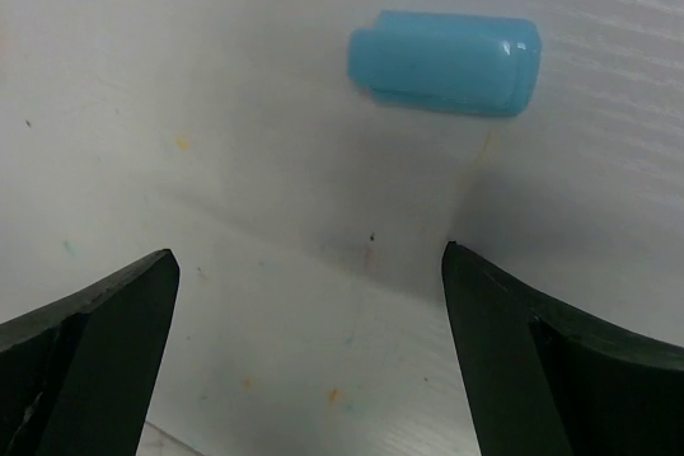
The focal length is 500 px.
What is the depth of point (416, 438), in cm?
17.7
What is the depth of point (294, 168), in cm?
16.2
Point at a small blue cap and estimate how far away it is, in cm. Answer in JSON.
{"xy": [469, 64], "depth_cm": 12.2}
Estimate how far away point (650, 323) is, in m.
0.134
